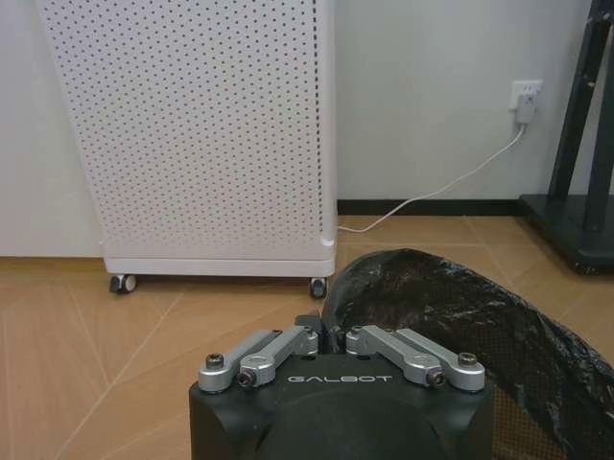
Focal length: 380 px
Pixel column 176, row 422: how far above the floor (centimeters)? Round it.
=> Its height is 0 cm.
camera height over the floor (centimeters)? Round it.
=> The camera is at 51 cm.
